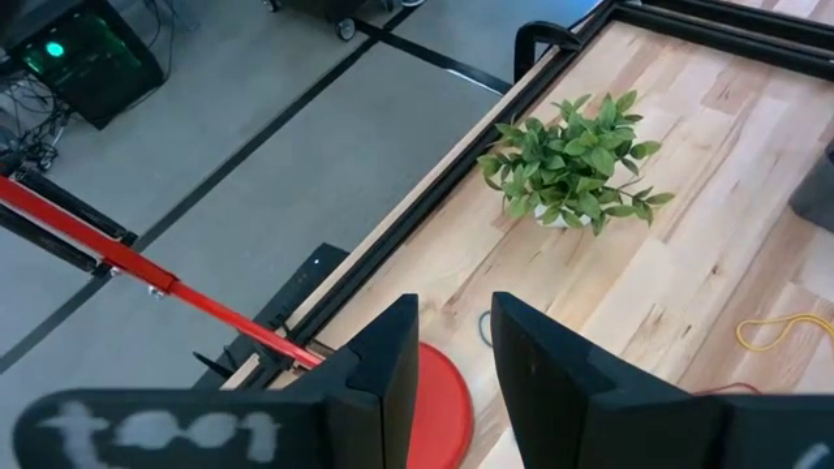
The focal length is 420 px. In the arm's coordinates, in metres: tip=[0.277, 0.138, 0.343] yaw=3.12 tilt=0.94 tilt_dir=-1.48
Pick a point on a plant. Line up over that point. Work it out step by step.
Plant: pixel (549, 164)
Where the gripper would land: (491, 460)
Gap right in the picture: about 0.080 m
Gap up in the picture: about 0.238 m
Picture right, in the arm's axes = (cos(yaw), sin(yaw)) = (cos(3.12), sin(3.12)) = (-1.000, 0.022)
Picture up, in the arm's axes = (-sin(yaw), cos(yaw)) = (-0.022, -1.000)
Move = gap right * picture right + gap up * picture up = 0.080 * (-1.000, 0.022) + 0.238 * (-0.022, -1.000) = (-0.085, -0.236) m
New position = tip + move = (0.277, 0.138) + (-0.085, -0.236) = (0.192, -0.098) m
Distance to move = sqrt((-0.085)^2 + (-0.236)^2) = 0.251 m
Lined up to begin with (within 0.02 m)? 0.251 >= 0.02, so no
